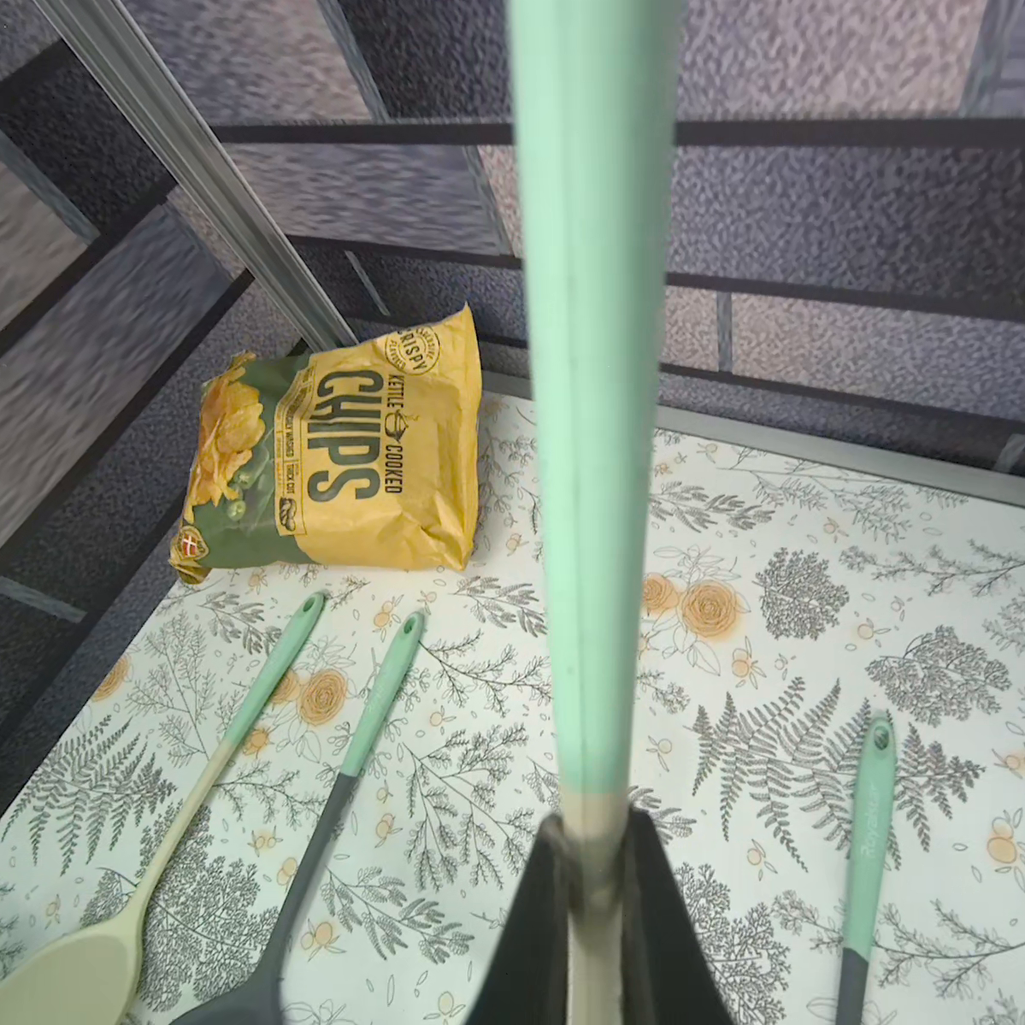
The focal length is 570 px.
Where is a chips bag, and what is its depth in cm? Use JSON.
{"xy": [336, 439], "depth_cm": 43.1}
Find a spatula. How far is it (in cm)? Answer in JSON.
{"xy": [74, 985], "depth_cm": 35.0}
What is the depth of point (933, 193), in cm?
29.6
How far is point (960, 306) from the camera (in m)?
0.337
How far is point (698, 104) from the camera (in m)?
0.308
